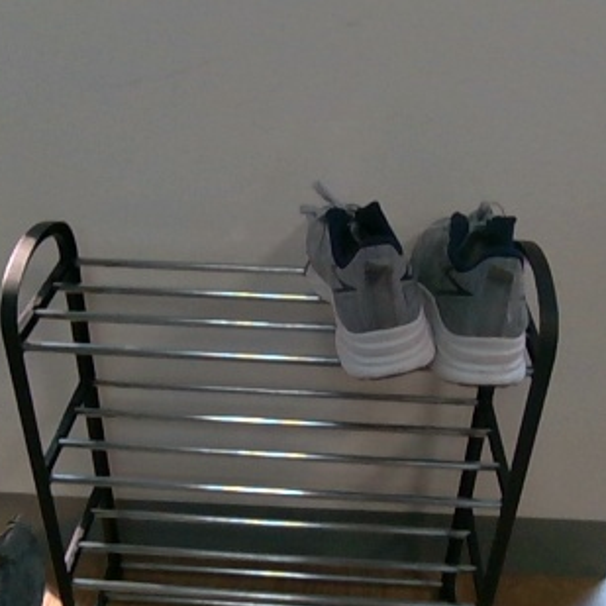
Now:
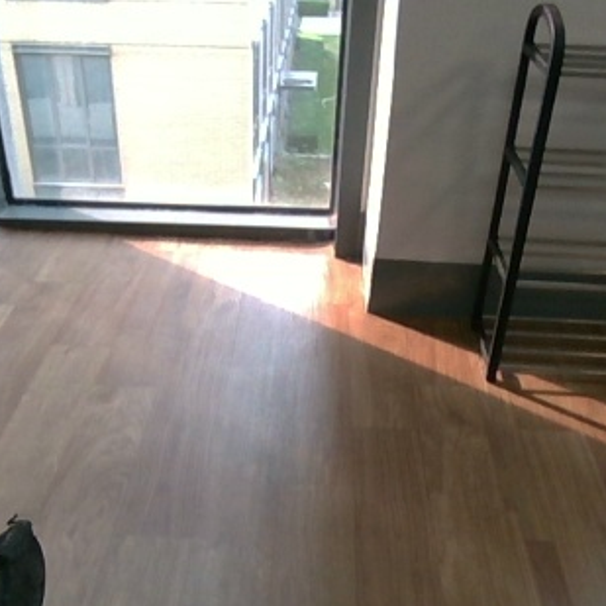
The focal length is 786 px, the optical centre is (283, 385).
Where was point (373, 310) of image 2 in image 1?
hidden
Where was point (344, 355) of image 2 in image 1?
hidden
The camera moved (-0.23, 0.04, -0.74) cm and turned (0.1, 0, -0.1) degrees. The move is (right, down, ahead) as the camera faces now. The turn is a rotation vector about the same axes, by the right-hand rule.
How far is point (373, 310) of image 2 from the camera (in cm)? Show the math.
Match in image 1: hidden, so can't triangulate
Depth ~ 136.6 cm
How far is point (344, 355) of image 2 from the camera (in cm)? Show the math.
Match in image 1: hidden, so can't triangulate
Depth ~ 124.0 cm
